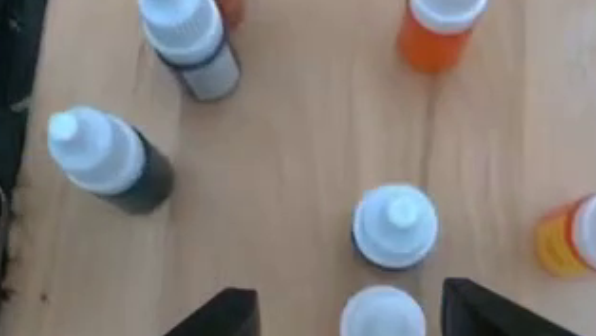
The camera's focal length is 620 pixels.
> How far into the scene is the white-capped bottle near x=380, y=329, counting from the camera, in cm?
11.9
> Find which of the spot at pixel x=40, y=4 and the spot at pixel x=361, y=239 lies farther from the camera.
spot at pixel x=40, y=4
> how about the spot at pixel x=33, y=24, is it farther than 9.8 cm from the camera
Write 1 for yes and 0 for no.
1
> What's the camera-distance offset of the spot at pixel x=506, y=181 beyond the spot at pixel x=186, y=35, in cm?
2.4
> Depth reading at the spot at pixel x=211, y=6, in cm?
14.2
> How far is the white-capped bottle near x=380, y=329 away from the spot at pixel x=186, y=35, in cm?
7.6
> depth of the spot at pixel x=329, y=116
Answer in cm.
16.9
